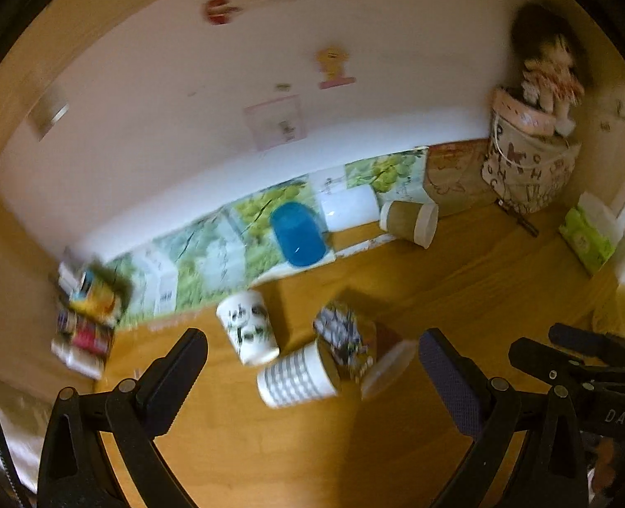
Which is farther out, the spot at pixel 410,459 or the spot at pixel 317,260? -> spot at pixel 317,260
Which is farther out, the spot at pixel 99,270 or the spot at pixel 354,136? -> spot at pixel 99,270
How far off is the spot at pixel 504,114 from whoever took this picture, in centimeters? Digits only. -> 30.6
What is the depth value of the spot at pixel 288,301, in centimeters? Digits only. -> 39.3
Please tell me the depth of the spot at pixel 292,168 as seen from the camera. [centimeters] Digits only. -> 38.5
